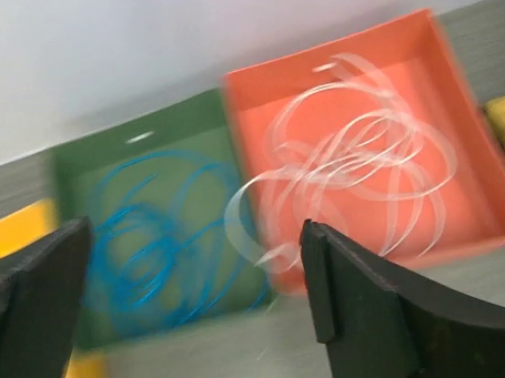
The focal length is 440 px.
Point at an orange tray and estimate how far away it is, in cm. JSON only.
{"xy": [486, 155], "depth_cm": 32.5}
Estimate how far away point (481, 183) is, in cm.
34.7
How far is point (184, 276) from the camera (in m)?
0.402
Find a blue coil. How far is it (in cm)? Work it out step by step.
Location: (164, 244)
Endpoints: (164, 151), (164, 329)
Size in pixels = 329 − 151 = 178 px
Physical size ≈ 17.7 cm
Distance = focal length × physical size ÷ size in pixels = 440 × 17.7 ÷ 178 = 43.8 cm
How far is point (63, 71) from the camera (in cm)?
38.9
